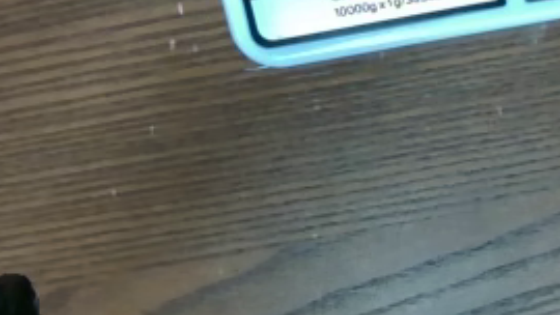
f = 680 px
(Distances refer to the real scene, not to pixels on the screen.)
### Measure the spot at (x=164, y=175) to the spot at (x=355, y=59), straight line.
69 mm

### is the spot at (x=164, y=175) closer than 120 mm to the camera
no

### Determine the distance from the spot at (x=397, y=154) to the spot at (x=30, y=272).
124 mm

### What's the distance from my viewpoint to the spot at (x=30, y=272)?
234 mm

### Which is nearer in depth, the spot at (x=449, y=73) or the spot at (x=166, y=231)?
the spot at (x=449, y=73)

